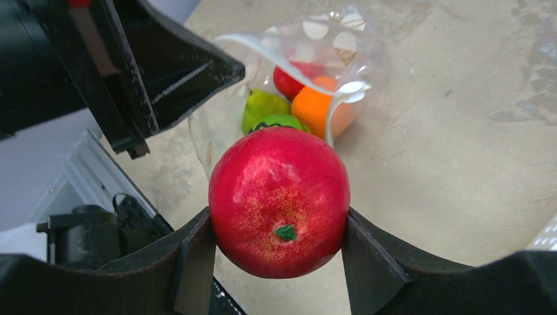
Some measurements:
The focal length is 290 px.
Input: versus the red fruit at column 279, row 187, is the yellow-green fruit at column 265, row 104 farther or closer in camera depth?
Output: farther
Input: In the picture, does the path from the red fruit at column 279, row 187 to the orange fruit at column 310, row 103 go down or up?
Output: up
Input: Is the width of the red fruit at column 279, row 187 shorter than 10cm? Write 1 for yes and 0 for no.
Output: 1
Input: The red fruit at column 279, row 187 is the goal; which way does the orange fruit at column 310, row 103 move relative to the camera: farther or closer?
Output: closer
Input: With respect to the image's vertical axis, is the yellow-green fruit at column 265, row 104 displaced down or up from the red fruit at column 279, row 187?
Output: up
